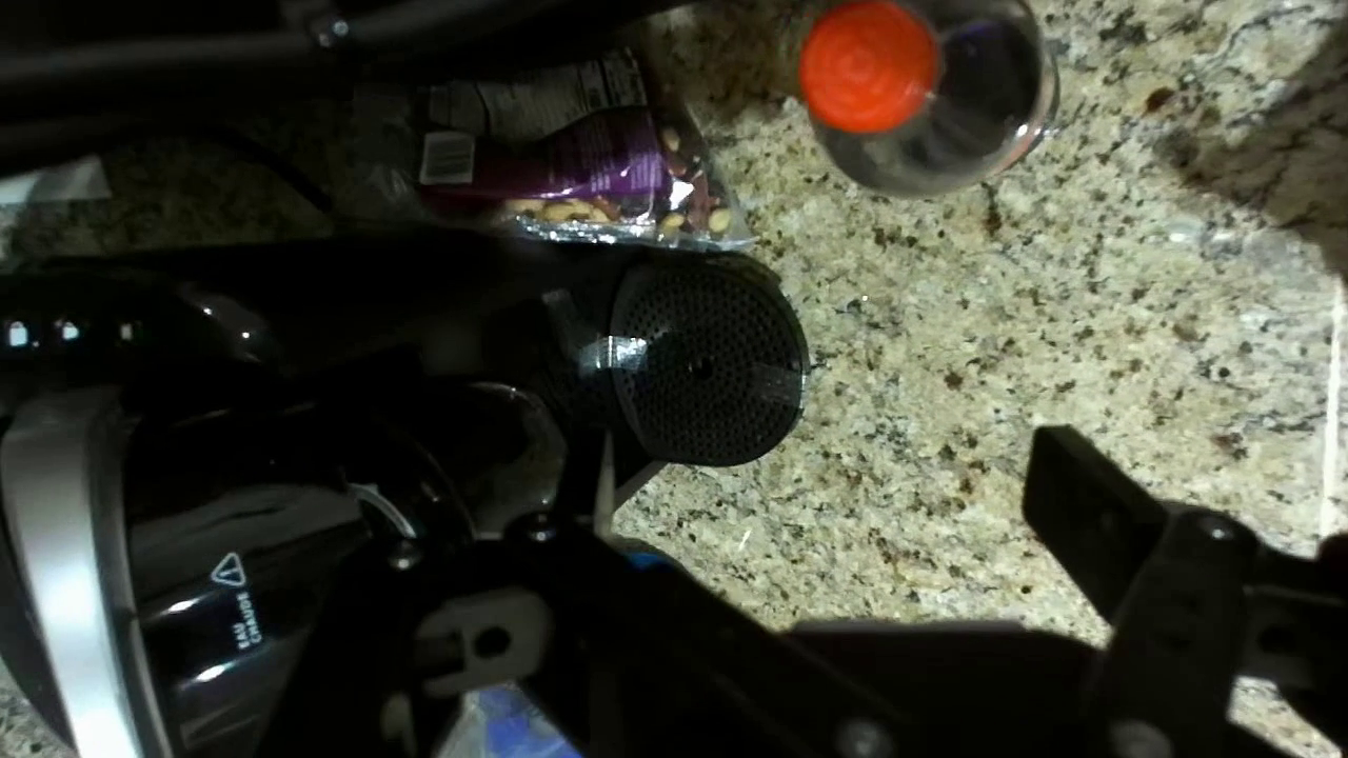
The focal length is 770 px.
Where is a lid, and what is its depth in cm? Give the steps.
Pixel: (872, 54)
Endpoints: (799, 66), (938, 66)
Apparent span = 938 - 799 = 139 px
Real span ≈ 3.2 cm
Depth = focal length * real span / apparent span = 770 * 3.2 / 139 = 17.7 cm
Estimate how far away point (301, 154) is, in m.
0.516
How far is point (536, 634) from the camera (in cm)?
11.5
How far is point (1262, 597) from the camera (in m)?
0.107
